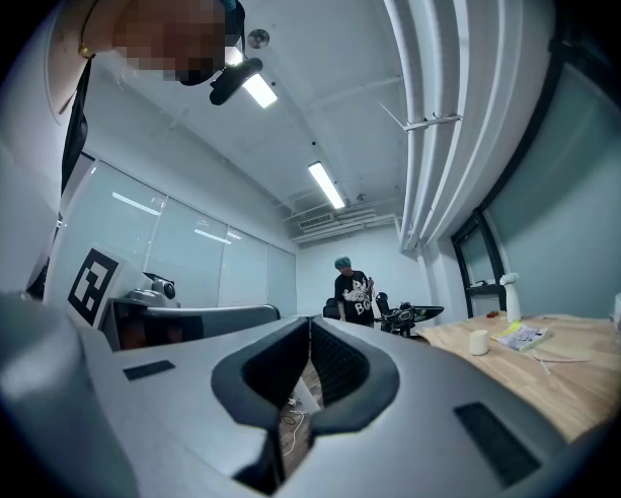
The spot at (388, 156) or the spot at (388, 243): which one is nearer the camera?
the spot at (388, 156)

The person at (353, 293) or the spot at (411, 168): which one is nearer the camera?
the spot at (411, 168)

The spot at (204, 135) or the spot at (408, 179): which one is nearer the camera?
the spot at (408, 179)

